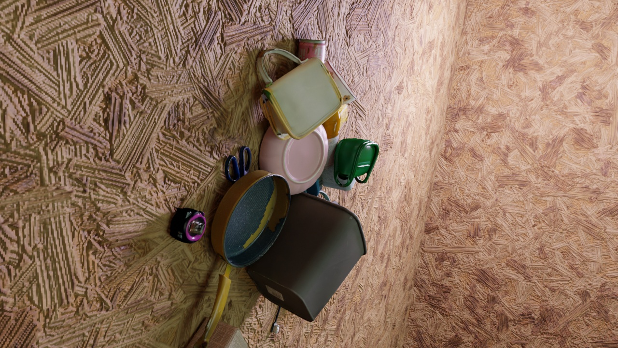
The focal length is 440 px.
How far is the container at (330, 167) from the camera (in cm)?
119.4
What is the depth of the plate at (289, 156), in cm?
96.0
